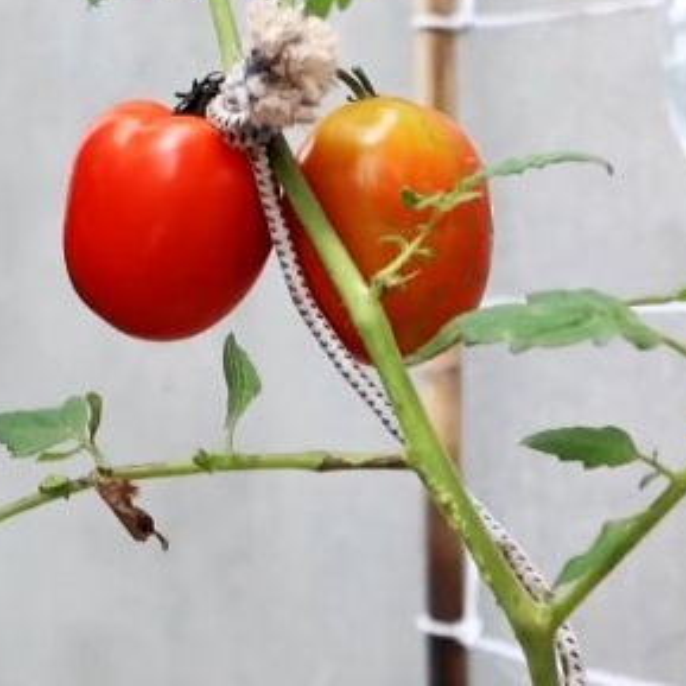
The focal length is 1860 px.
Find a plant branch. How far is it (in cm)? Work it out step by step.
Location: (404, 395)
Edges: (271, 143), (518, 623)
Apparent size = sqrt((518 - 271)^2 + (623 - 143)^2) = 540 px
True size ≈ 12.4 cm
Distance from the camera = focal length * true size / apparent size = 1860 * 12.4 / 540 = 42.7 cm
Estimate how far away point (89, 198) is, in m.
0.514
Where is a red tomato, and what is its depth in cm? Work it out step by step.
Location: (378, 212)
Edges: (369, 98), (426, 343)
Apparent size = sqrt((426 - 369)^2 + (343 - 98)^2) = 252 px
True size ≈ 6.5 cm
Distance from the camera = focal length * true size / apparent size = 1860 * 6.5 / 252 = 48.0 cm
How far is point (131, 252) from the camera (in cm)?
49.9
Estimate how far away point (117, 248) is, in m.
0.503
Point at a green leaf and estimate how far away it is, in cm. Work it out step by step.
Location: (547, 324)
Edges: (411, 357), (656, 331)
Apparent size = sqrt((656 - 411)^2 + (357 - 331)^2) = 246 px
True size ≈ 5.1 cm
Distance from the camera = focal length * true size / apparent size = 1860 * 5.1 / 246 = 38.6 cm
